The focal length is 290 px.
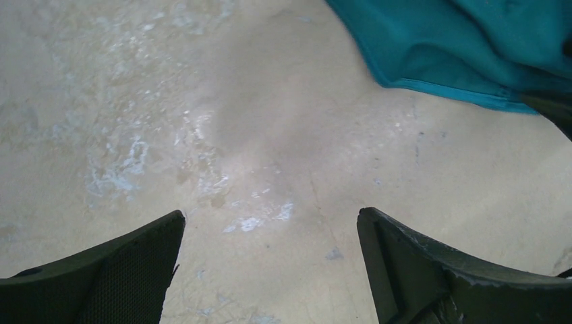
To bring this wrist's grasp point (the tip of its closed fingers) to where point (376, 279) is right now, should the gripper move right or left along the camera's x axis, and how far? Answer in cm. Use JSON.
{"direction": "right", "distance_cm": 4.8}

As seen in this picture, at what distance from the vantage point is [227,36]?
0.700 ft

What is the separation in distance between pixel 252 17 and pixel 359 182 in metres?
0.163

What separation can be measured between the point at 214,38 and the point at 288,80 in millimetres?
63

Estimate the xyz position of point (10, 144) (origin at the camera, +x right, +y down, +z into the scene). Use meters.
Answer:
(-0.220, -0.016, 0.225)

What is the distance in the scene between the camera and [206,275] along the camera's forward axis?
284 millimetres

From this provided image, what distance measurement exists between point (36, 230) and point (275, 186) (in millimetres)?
213

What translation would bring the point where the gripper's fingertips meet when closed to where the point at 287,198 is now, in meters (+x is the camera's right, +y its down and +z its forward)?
(0.005, 0.006, 0.115)

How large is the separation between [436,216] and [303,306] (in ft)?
0.547

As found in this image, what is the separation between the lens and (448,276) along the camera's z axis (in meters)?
0.075

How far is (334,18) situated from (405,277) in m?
0.188

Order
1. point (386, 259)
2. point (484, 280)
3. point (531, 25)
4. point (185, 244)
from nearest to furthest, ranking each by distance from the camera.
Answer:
point (484, 280) → point (386, 259) → point (531, 25) → point (185, 244)

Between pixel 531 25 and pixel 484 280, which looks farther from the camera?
pixel 531 25

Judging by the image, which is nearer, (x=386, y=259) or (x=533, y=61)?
(x=386, y=259)

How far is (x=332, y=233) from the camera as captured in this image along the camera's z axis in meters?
0.281

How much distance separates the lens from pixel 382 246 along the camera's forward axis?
0.125 meters

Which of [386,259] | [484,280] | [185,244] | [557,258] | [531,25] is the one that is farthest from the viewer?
[557,258]

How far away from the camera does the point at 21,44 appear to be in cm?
20.3

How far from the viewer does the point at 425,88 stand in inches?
9.30

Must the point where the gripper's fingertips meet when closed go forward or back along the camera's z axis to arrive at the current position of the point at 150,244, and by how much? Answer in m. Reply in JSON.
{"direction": "back", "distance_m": 0.038}

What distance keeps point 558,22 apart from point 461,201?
0.520 feet

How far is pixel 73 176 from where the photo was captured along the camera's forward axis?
0.239m

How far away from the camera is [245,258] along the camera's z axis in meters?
0.281

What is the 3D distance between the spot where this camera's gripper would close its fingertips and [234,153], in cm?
11.0

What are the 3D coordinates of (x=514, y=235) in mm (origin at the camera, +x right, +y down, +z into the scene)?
(236, 74, 302)

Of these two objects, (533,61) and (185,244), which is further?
(185,244)

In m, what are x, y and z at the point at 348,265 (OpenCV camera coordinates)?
(0.059, 0.103, 0.296)
